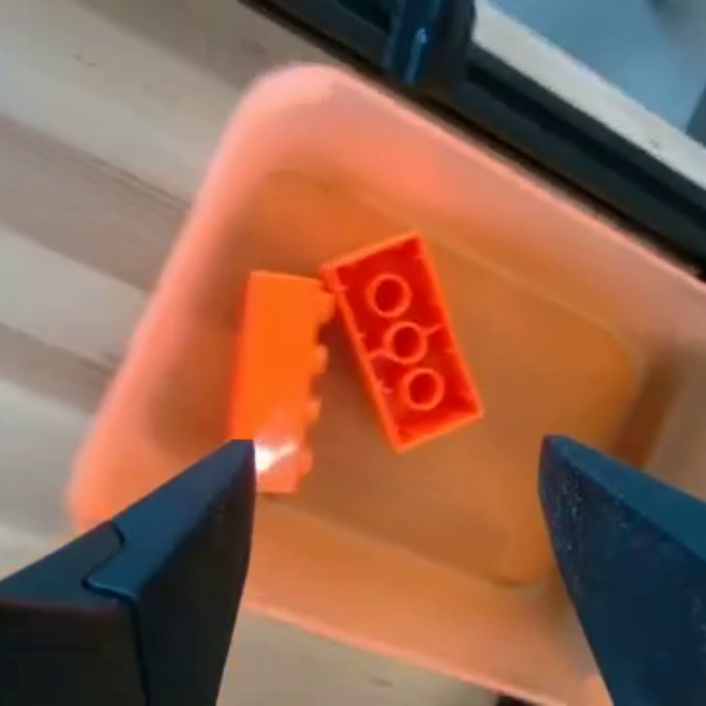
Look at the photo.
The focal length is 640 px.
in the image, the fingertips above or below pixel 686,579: Above.
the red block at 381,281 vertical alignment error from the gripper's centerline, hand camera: Up: 0.6cm.
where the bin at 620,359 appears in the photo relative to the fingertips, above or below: Above.
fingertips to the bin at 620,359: 17.2cm.
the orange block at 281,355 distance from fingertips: 8.5cm.
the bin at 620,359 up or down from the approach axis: Down.
